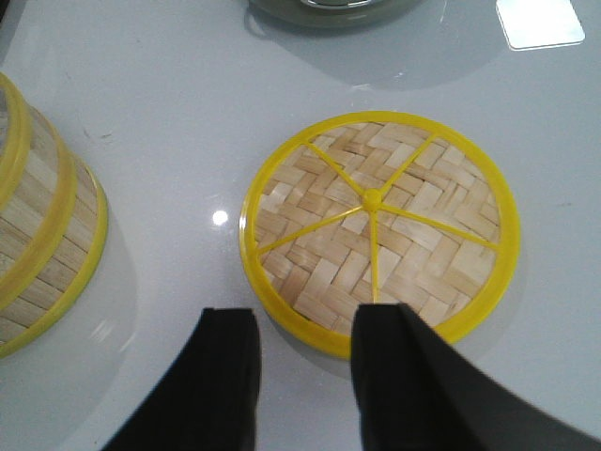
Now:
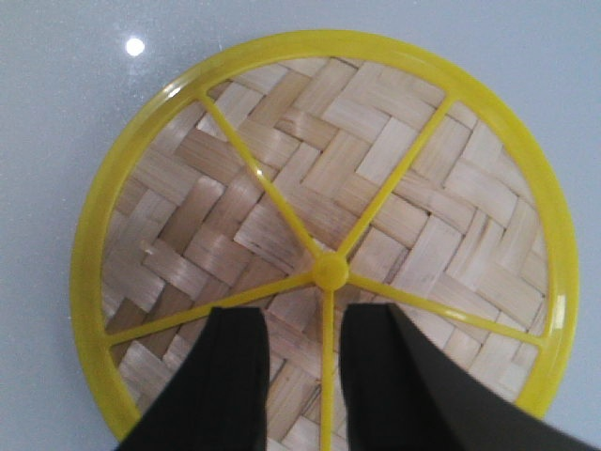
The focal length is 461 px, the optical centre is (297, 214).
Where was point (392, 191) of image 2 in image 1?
[403, 170]
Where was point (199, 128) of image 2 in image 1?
[304, 154]
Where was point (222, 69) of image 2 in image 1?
[315, 130]
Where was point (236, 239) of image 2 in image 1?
[324, 195]
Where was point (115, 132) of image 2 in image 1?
[258, 168]
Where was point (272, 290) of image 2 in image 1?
[343, 216]
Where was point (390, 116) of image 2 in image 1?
[401, 142]
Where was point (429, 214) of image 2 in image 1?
[424, 180]
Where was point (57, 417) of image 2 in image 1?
[224, 306]
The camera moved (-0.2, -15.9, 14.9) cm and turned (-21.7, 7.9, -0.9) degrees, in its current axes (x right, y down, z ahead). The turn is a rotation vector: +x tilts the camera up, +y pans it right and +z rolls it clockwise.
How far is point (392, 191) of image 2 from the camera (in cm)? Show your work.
Same point in image 1: (403, 170)
Lens distortion: small
Corrected for the turn = (403, 170) rotated by (21.7, -7.9, 0.9) degrees = (348, -18)
Parallax in y = -18 - 191 = -209 px
Pixels from centre = -18 - 214 = -232 px
Depth = (focal length · move down - pixels from centre · move ahead) / parallax = (461 · (-15.9) - (-232) · 14.9) / (-209) = (-7329.9 - (-3456.8)) / (-209) = -3873.1 / (-209) = 18.5 cm
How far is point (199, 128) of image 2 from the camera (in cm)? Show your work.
Same point in image 1: (304, 154)
Lens distortion: small
Corrected for the turn = (304, 154) rotated by (21.7, -7.9, 0.9) degrees = (239, -45)
Parallax in y = -45 - 128 = -173 px
Pixels from centre = -45 - 214 = -259 px
Depth = (focal length · move down - pixels from centre · move ahead) / parallax = (461 · (-15.9) - (-259) · 14.9) / (-173) = (-7329.9 - (-3859.1)) / (-173) = -3470.8 / (-173) = 20.1 cm
